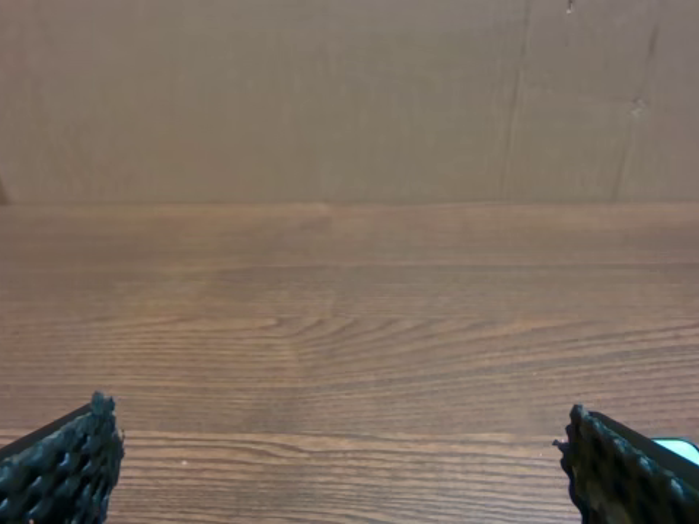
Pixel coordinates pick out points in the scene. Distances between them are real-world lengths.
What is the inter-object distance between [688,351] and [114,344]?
450mm

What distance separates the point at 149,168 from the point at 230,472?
1.512ft

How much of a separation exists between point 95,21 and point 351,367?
0.49 metres

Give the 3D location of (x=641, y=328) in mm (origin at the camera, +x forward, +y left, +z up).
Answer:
(385, -239, -54)

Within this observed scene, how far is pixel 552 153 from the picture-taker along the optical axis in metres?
0.59

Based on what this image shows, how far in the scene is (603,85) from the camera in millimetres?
547

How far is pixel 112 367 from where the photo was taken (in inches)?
14.08

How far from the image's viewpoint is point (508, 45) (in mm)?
531

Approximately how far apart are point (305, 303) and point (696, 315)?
0.34 meters

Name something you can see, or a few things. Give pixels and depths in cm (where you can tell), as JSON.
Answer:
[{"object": "phone", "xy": [683, 454]}, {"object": "brown cardboard wall", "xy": [315, 101], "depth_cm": 56.8}]

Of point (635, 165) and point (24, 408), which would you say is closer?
point (24, 408)

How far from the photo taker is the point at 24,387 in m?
0.34

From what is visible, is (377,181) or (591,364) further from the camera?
(377,181)

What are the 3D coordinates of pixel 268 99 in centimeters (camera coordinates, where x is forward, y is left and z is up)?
(57.0, 9.8, 19.6)

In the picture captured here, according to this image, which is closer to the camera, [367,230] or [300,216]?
[367,230]

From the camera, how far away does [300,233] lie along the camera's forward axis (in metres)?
0.55

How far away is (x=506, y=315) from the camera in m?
0.41

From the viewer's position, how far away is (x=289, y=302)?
1.404ft
